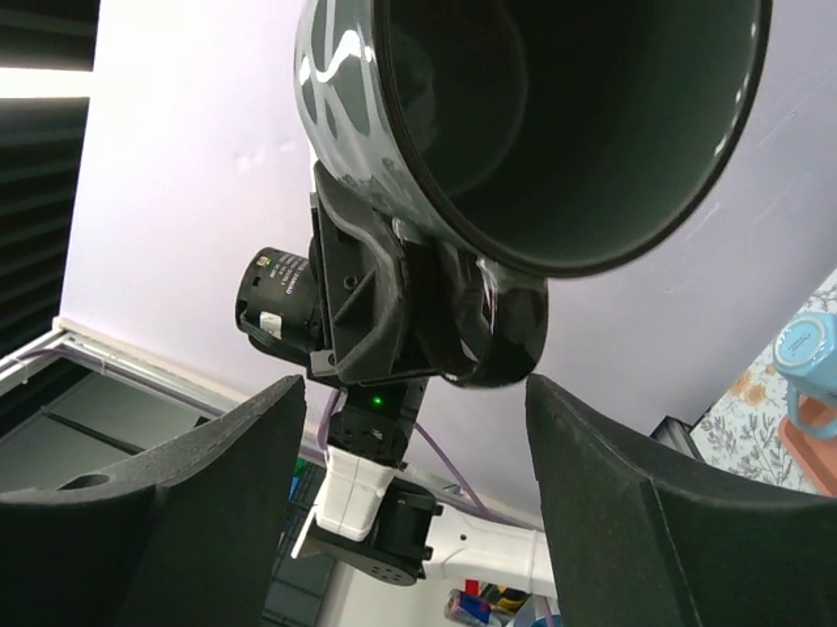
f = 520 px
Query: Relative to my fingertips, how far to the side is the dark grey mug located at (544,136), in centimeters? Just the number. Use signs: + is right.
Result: 4.0
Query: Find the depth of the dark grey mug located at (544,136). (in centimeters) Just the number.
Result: 16.0
